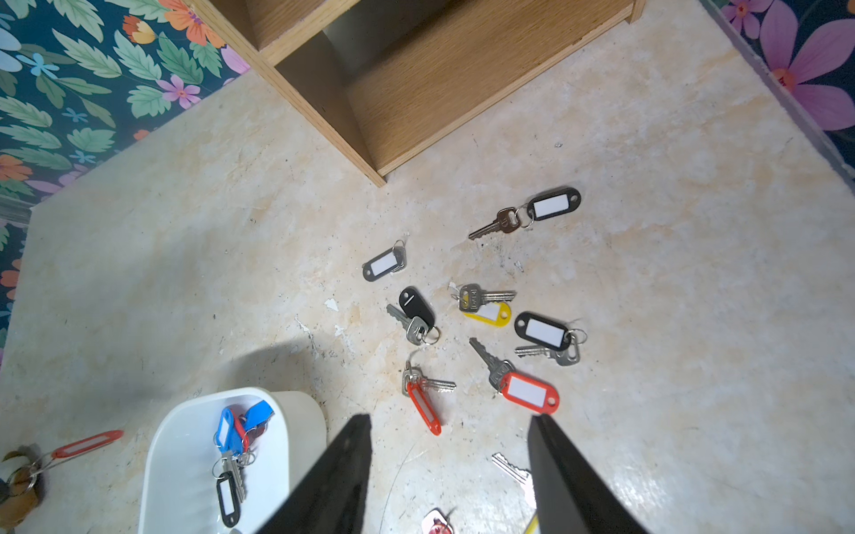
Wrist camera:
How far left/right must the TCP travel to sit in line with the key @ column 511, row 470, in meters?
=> 0.057 right
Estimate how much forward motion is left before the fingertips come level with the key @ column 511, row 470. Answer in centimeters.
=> 8.7
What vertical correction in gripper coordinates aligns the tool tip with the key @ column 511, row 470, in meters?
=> 0.167 down
